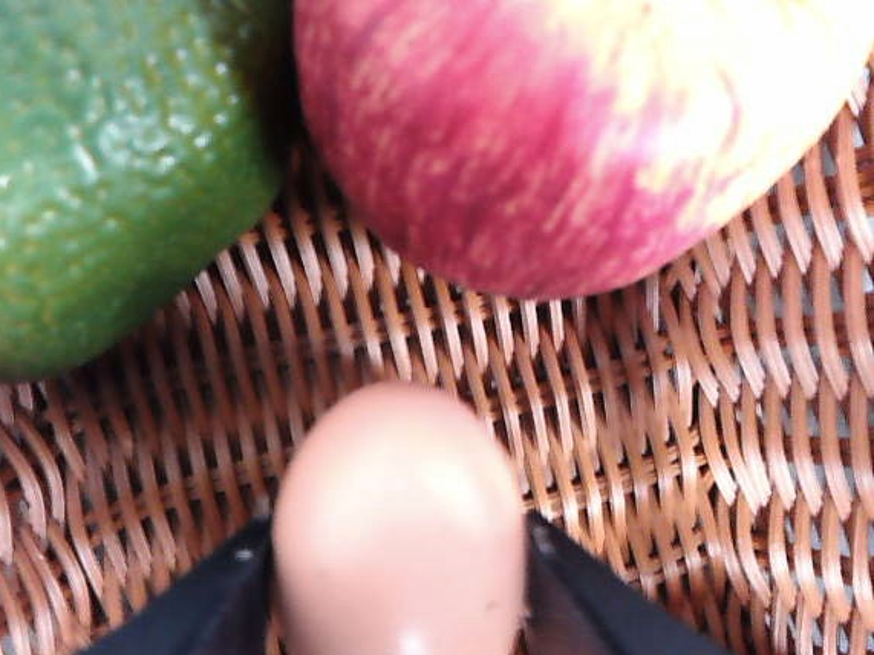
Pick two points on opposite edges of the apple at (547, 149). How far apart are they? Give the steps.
Physical size ≈ 5.8 cm
Edges: (319, 149), (805, 149)
Apparent size = 805 − 319 = 486 px
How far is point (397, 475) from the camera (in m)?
0.101
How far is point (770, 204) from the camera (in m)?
0.116
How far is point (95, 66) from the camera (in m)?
0.082
